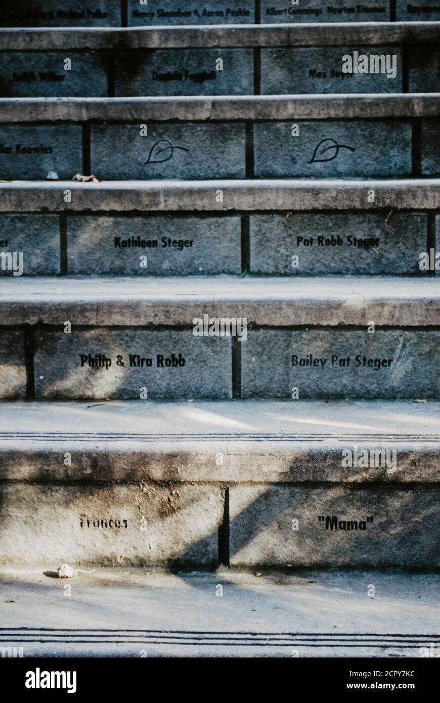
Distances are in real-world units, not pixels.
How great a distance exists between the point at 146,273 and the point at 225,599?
4.71 ft

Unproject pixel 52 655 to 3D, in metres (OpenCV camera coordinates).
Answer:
(-0.37, 0.66, 1.49)

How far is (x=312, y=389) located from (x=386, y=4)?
2.83 meters

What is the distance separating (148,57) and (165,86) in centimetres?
16

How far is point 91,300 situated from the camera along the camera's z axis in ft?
7.36

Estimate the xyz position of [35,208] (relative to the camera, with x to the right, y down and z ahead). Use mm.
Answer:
(-734, -571, 2719)

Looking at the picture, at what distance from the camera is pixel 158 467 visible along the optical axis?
1.83m

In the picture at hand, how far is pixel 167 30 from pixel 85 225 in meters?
1.46

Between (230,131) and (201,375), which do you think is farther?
(230,131)

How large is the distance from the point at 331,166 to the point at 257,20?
1503mm

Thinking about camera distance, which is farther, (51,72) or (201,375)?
(51,72)

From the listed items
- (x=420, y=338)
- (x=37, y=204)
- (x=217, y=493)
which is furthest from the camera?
(x=37, y=204)

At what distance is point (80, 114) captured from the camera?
3.16 m

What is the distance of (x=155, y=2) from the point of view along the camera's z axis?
4.09m

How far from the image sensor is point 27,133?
3223 millimetres

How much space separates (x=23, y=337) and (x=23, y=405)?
227 mm

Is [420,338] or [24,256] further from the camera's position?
[24,256]

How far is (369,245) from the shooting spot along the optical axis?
8.87ft

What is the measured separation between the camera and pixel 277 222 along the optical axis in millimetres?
2715

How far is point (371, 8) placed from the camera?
4016mm

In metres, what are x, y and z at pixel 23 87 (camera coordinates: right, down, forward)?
(-1.06, -1.42, 3.69)

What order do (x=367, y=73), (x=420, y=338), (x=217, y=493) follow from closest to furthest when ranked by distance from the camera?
(x=217, y=493) → (x=420, y=338) → (x=367, y=73)

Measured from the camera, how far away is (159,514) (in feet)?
6.11
